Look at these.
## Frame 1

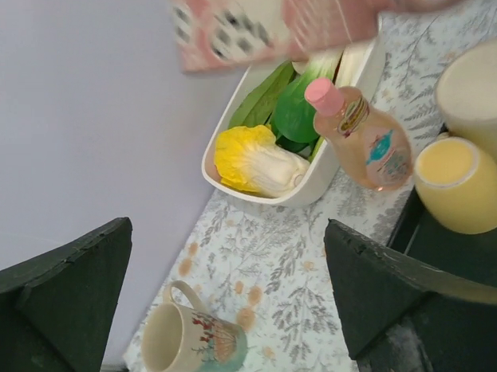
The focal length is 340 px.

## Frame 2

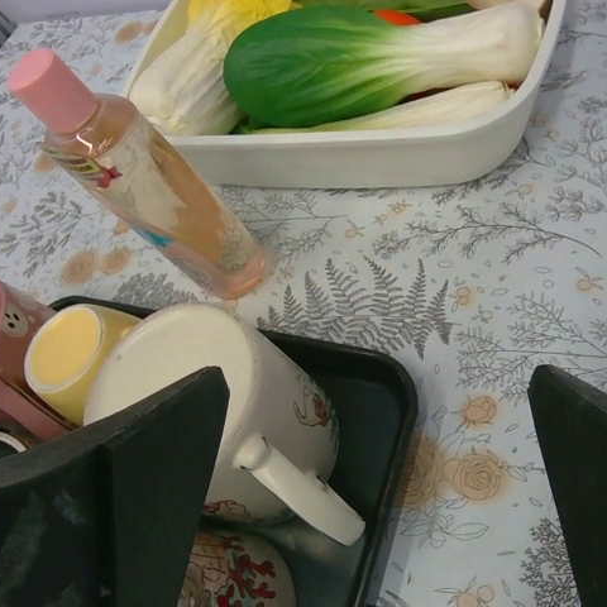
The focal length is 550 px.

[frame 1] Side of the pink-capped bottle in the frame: right.
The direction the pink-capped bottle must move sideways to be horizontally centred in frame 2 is right.
